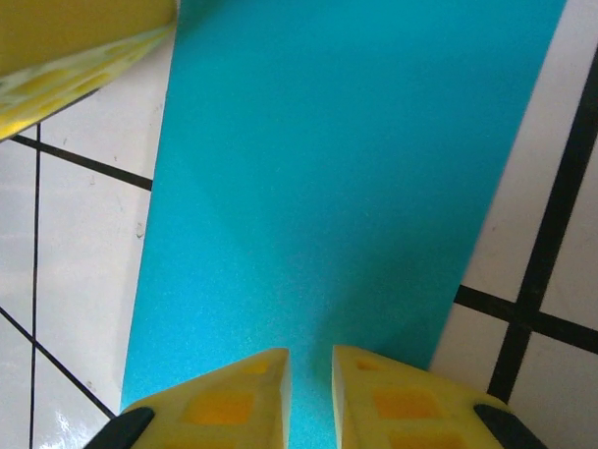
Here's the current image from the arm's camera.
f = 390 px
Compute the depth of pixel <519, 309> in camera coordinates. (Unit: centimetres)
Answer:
7.1 centimetres.
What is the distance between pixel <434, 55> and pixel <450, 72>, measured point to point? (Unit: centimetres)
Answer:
0.5 centimetres.
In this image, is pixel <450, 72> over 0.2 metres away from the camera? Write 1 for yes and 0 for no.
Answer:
0
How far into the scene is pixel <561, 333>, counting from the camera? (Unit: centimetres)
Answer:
6.8 centimetres.
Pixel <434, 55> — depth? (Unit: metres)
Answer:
0.076 metres.
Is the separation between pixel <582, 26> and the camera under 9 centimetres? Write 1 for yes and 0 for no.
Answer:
1
